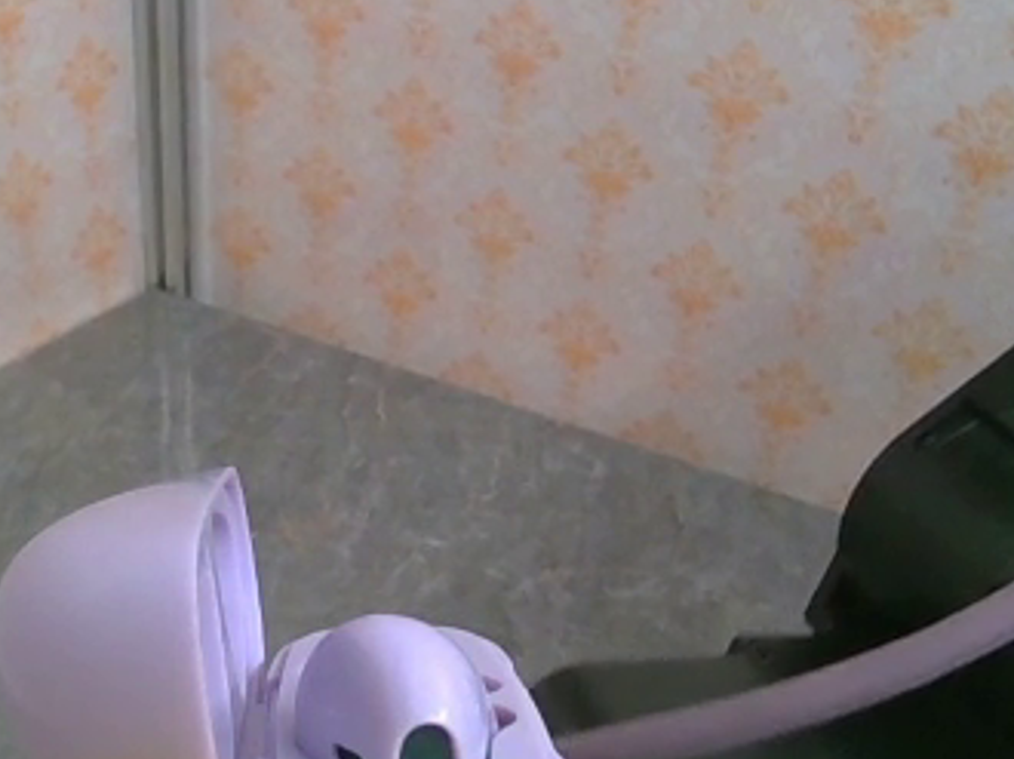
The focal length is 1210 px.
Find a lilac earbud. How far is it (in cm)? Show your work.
Position in the image: (394, 711)
Edge pixels: (300, 694), (497, 726)
Span in the image = sqrt((497 - 300)**2 + (726 - 694)**2) = 200 px
True span ~ 1.3 cm
Depth = focal length * true span / span in the image = 1210 * 1.3 / 200 = 7.9 cm
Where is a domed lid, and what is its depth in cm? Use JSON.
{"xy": [127, 649], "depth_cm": 7.0}
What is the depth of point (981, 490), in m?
0.232
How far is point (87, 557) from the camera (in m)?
0.074
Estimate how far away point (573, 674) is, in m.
0.227
